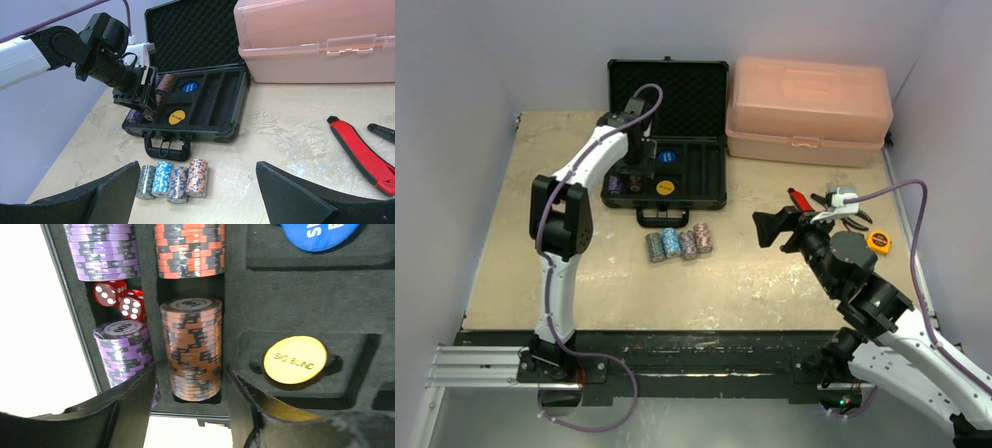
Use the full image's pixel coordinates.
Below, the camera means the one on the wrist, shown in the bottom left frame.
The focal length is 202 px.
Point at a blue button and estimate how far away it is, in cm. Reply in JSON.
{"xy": [322, 233], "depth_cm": 12.0}
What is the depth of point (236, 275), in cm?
12.0
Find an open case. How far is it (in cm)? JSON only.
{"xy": [279, 294], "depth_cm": 12.2}
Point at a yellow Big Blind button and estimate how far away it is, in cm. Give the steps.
Location: (295, 359)
Edge pixels: (262, 360), (326, 360)
Size in the image = 326 - 262 = 64 px
Real size ≈ 5.0 cm
Distance = focal length * real size / size in the image = 202 * 5.0 / 64 = 15.8 cm
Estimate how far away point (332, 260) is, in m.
0.122
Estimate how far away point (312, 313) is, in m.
0.125
